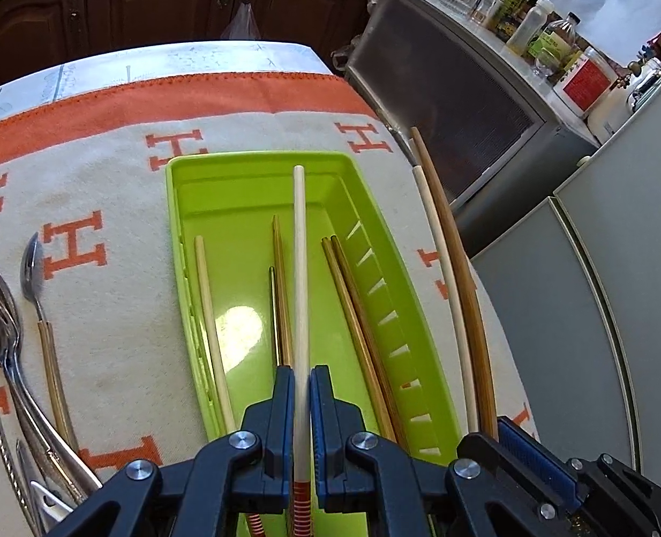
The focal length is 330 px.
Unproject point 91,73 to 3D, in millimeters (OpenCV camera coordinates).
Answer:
(-255, -227, 246)

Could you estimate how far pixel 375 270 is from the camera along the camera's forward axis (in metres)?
0.197

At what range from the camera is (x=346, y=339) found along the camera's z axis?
197 millimetres

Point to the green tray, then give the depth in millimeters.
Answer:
[244, 188], 199 millimeters

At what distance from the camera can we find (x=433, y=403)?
15.8cm

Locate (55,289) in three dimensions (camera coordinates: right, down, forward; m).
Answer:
(-0.164, 0.009, 0.147)

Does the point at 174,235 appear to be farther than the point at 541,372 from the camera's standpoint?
No

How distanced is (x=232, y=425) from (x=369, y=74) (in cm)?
88.9

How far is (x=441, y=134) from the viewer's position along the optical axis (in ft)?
2.074

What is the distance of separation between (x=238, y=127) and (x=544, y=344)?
0.571 meters

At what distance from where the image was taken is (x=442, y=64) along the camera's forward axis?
575mm

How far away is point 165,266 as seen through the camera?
0.181 metres

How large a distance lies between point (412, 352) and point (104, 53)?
2.994 ft

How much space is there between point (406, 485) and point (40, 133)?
34.6 centimetres

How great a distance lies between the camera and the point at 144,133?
22.2cm

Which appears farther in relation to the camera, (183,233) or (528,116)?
(528,116)

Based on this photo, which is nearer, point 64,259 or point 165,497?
point 165,497

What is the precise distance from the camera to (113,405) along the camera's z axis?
13.4cm
